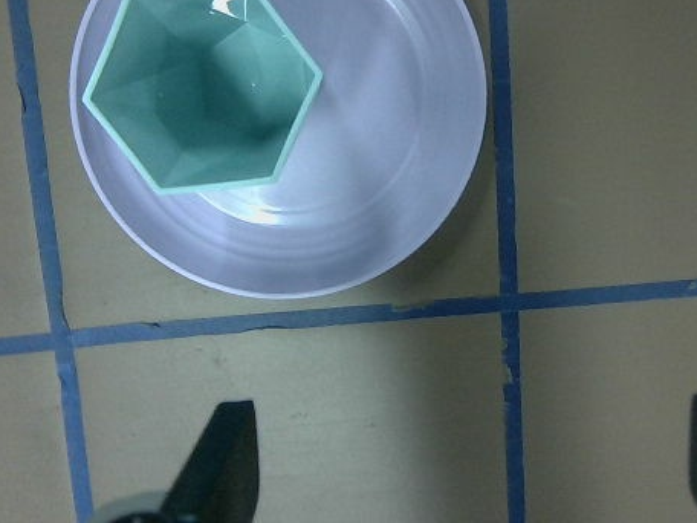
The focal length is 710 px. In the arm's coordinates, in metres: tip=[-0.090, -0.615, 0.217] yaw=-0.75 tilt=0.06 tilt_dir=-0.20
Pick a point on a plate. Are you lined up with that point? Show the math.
Plate: at (381, 164)
Going straight down, the gripper lands at: (421, 243)
Gap right in the image ~ -0.019 m
Gap up in the image ~ 0.038 m
Image right, in the arm's axes = (cos(yaw), sin(yaw)) = (cos(-0.75), sin(-0.75)) = (0.732, -0.682)
Image up, in the arm's axes = (-sin(yaw), cos(yaw)) = (0.682, 0.732)
Move = gap right * image right + gap up * image up = -0.019 * (0.732, -0.682) + 0.038 * (0.682, 0.732) = (0.012, 0.041) m
Goal = tip + move = (-0.090, -0.615) + (0.012, 0.041) = (-0.078, -0.574) m
Length of the move = sqrt(0.012**2 + 0.041**2) = 0.043 m
Lined up (within 0.02 m)? 0.043 >= 0.02, so no
